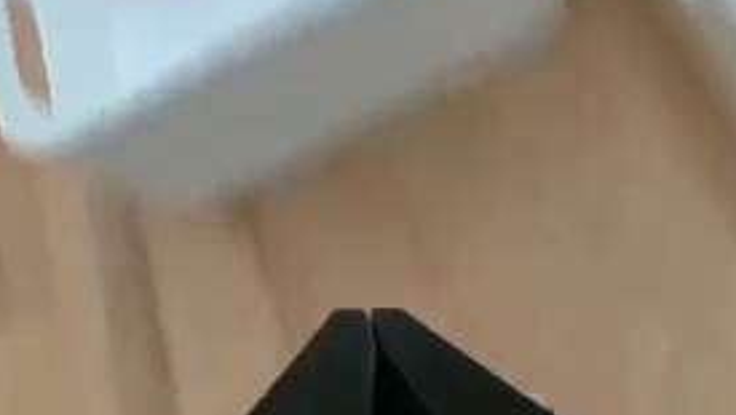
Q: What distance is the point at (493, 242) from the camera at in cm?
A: 29.0cm.
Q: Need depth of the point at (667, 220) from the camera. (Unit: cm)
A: 27.5cm.
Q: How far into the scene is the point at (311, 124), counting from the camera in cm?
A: 30.8cm.
